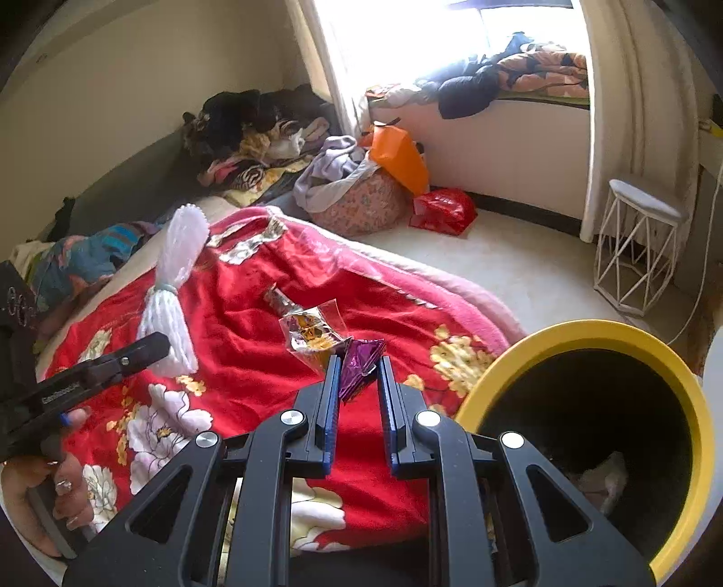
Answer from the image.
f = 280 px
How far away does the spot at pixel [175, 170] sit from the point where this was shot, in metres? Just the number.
1.61
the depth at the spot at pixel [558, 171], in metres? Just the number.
0.95
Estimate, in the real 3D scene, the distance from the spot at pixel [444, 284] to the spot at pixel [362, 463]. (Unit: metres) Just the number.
0.23
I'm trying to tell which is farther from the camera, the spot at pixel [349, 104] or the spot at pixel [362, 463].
spot at pixel [349, 104]
